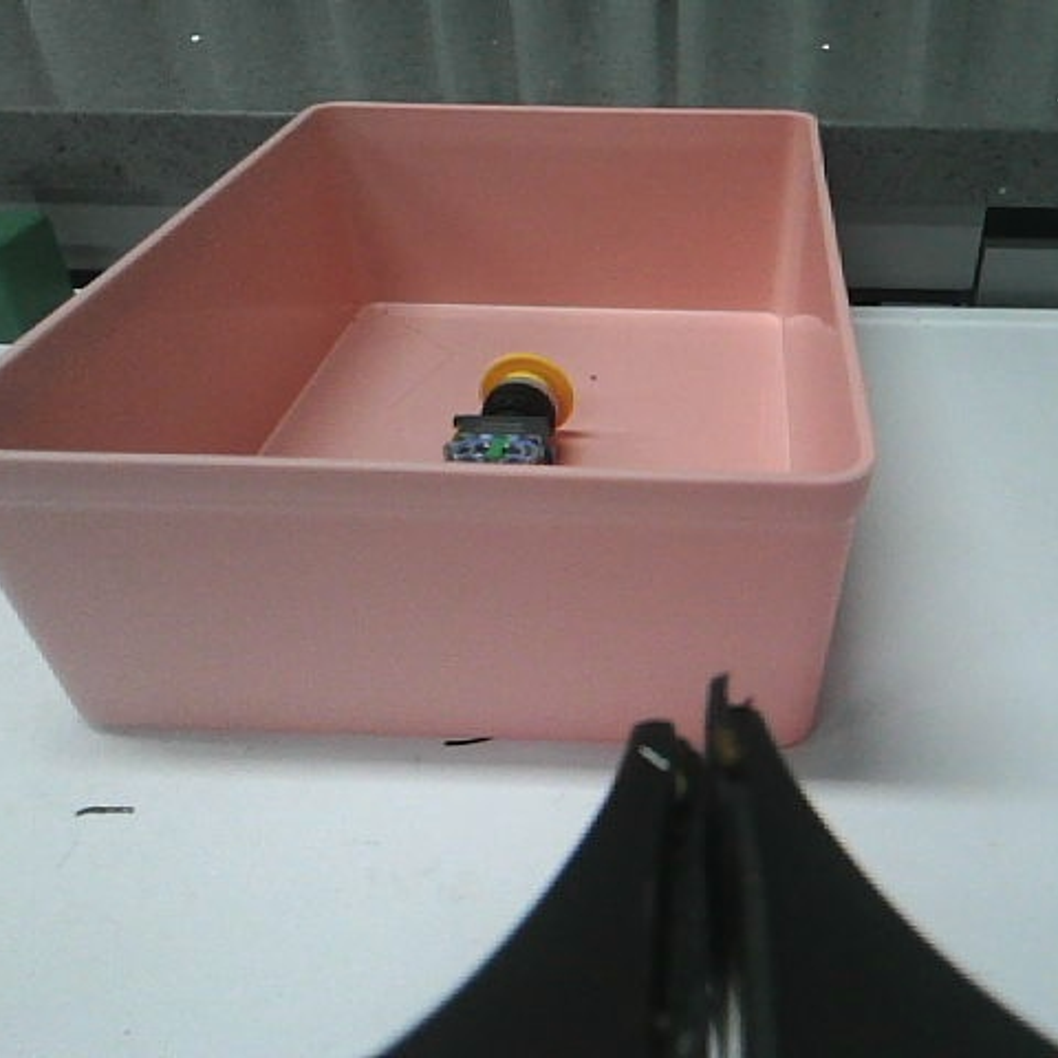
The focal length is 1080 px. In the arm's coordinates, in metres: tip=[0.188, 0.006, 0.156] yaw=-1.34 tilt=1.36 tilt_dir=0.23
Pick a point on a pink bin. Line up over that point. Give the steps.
Pink bin: pixel (424, 571)
Going straight down, the gripper lands: below the picture
Error right in the picture ≈ -0.072 m
Error up in the picture ≈ 0.147 m
Picture right, in the arm's axes = (cos(yaw), sin(yaw)) = (cos(-1.34), sin(-1.34)) = (0.229, -0.973)
Picture up, in the arm's axes = (-sin(yaw), cos(yaw)) = (0.973, 0.229)
Move = error right · picture right + error up · picture up = -0.072 · (0.229, -0.973) + 0.147 · (0.973, 0.229) = (0.127, 0.104) m
Target = tip + move = (0.188, 0.006) + (0.127, 0.104) = (0.315, 0.110) m
Distance to move = √(0.127² + 0.104²) = 0.164 m
Lined up to begin with (within 0.02 m)? 0.164 ≥ 0.02, so no
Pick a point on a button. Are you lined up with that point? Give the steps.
Button: pixel (512, 417)
Going straight down, the gripper lands: below the picture
Error right in the picture ≈ -0.070 m
Error up in the picture ≈ 0.283 m
Picture right, in the arm's axes = (cos(yaw), sin(yaw)) = (cos(-1.34), sin(-1.34)) = (0.229, -0.973)
Picture up, in the arm's axes = (-sin(yaw), cos(yaw)) = (0.973, 0.229)
Move = error right · picture right + error up · picture up = -0.070 · (0.229, -0.973) + 0.283 · (0.973, 0.229) = (0.259, 0.133) m
Target = tip + move = (0.188, 0.006) + (0.259, 0.133) = (0.447, 0.139) m
Distance to move = √(0.259² + 0.133²) = 0.291 m
Lined up (within 0.02 m)? 0.291 ≥ 0.02, so no
